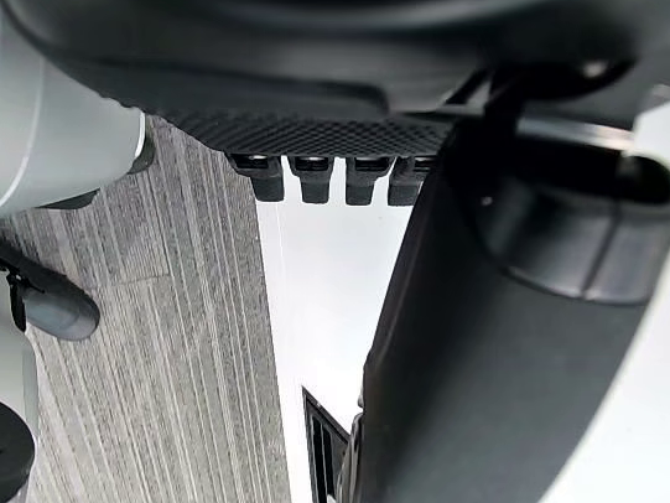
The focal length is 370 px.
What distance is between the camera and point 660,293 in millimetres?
164

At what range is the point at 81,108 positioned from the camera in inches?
6.24

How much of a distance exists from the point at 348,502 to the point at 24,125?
163 mm

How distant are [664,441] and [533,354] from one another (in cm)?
20.5

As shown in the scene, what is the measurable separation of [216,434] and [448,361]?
0.735m

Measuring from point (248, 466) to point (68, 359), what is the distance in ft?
1.273

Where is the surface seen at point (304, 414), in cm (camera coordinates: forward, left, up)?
(61.4, 5.3, -27.8)

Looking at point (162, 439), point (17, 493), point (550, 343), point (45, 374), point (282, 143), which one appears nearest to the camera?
point (550, 343)

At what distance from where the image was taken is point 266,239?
61.0cm

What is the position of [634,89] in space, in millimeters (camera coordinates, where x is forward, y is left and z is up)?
(49, -39, 21)

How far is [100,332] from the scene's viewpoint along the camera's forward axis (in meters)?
0.540

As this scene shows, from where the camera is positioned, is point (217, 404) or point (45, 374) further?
point (217, 404)

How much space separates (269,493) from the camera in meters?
0.743

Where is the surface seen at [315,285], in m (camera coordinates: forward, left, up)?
(0.481, 0.026, -0.045)

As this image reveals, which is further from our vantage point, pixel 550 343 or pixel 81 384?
pixel 81 384

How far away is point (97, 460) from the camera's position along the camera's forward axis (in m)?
0.564

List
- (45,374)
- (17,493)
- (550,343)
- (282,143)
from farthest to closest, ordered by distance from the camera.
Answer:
(45,374) → (17,493) → (282,143) → (550,343)

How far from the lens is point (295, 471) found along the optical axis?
0.718m

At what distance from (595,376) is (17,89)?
17.9cm

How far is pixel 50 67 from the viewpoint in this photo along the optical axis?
13.7 centimetres

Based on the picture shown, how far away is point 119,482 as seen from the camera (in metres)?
0.587

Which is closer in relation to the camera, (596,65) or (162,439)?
(596,65)

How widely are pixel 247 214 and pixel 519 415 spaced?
1.989 feet
